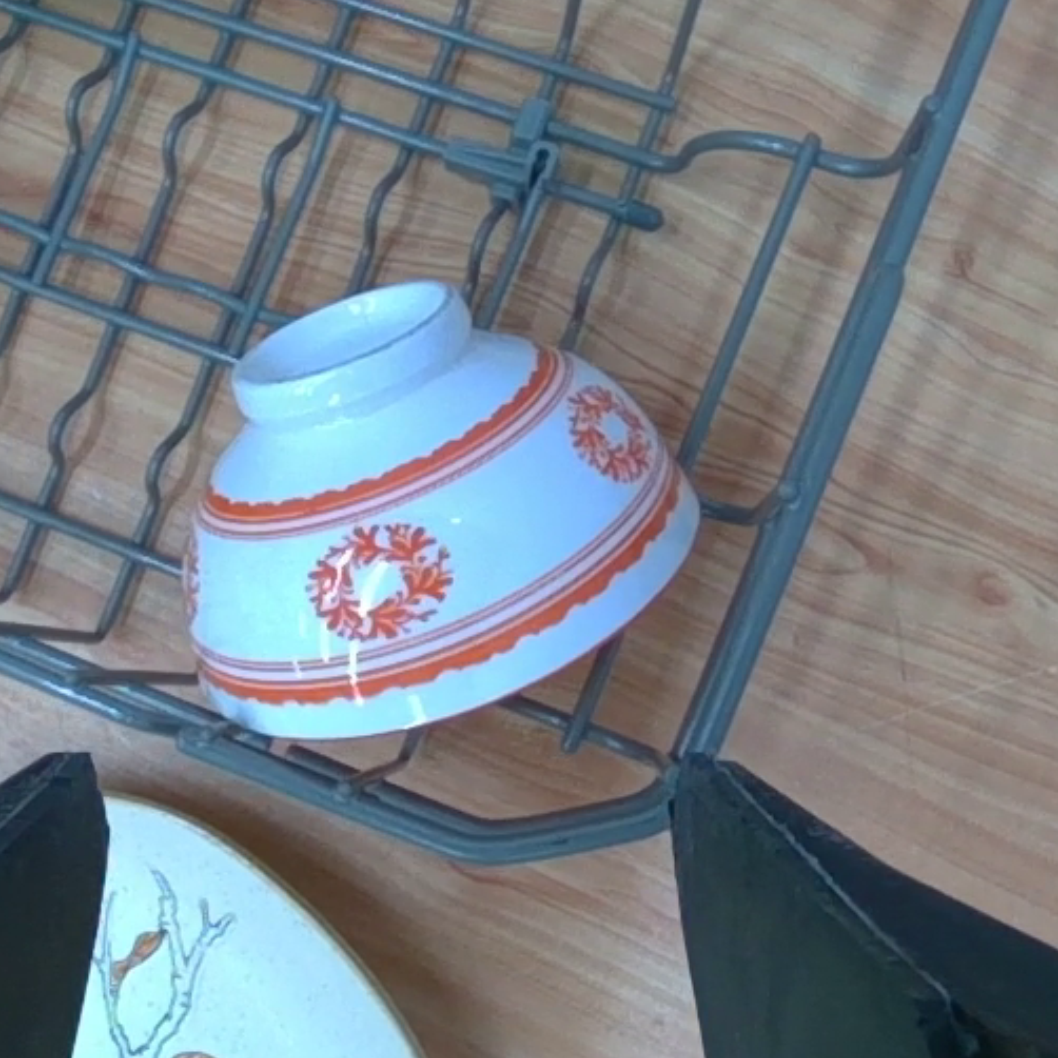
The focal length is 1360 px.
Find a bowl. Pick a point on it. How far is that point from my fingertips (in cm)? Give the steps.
Where the fingertips would meet: pixel (381, 788), depth ≈ 14.9 cm
Bowl: pixel (435, 525), depth ≈ 25.1 cm
Ahead = object depth - fingertip depth = 25.1 - 14.9 = 10.2 cm
Right of the fingertips ≈ 0.9 cm
Down from the fingertips ≈ -3.7 cm
Distance = √(ahead² + right² + down²) = √(10.2² + 0.9² + (-3.7)²) = 10.9 cm
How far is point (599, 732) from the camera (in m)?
0.347
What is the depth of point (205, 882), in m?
0.338
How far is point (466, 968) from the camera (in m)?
0.352
